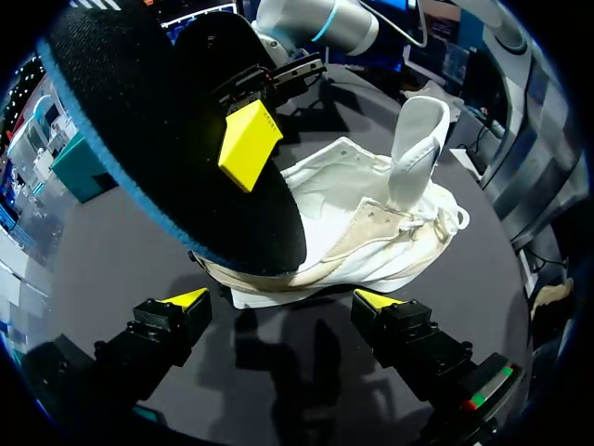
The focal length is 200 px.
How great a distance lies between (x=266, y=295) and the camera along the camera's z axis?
0.161 metres

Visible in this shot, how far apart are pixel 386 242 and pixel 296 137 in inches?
10.40

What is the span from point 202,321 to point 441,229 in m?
0.215

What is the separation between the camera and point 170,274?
198 mm

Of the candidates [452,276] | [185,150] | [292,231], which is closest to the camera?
[185,150]

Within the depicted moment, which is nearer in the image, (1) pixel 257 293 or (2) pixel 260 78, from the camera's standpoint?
(2) pixel 260 78

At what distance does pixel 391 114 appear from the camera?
38.8cm

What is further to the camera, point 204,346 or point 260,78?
point 204,346

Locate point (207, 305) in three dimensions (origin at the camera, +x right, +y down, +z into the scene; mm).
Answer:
(-49, 49, 102)

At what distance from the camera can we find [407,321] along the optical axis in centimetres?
6.3

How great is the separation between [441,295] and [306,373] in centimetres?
17.5

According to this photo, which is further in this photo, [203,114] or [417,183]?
[417,183]

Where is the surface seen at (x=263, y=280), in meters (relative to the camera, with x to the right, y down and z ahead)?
(-0.018, 0.038, 0.125)

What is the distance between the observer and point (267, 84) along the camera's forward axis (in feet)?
0.364

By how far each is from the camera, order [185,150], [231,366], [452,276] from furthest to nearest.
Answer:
[452,276]
[231,366]
[185,150]

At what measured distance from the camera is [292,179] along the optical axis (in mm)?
153

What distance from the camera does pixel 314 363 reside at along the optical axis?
14.9 cm

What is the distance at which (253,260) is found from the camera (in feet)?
0.239

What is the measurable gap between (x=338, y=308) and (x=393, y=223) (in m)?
0.105

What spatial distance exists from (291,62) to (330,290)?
0.207 meters

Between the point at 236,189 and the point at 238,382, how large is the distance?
180 millimetres

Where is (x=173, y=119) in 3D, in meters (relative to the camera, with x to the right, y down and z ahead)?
(-0.039, -0.034, 0.050)

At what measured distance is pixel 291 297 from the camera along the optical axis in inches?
6.70
